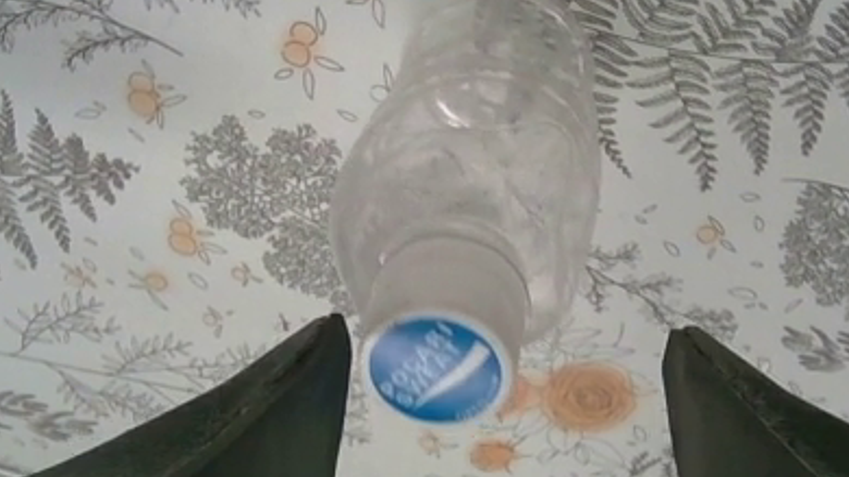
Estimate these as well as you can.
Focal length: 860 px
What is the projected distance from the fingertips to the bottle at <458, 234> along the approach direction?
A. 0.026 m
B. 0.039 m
A

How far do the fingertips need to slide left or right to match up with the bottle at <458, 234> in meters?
Left by 0.009 m.

